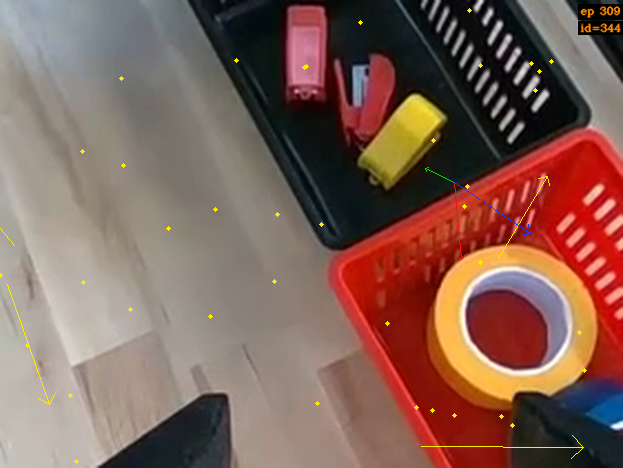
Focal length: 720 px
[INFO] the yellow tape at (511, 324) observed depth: 0.29m
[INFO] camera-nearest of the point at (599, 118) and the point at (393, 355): the point at (393, 355)
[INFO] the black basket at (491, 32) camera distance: 0.30m
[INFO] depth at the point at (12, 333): 0.30m
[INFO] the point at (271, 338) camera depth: 0.30m
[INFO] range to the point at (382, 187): 0.32m
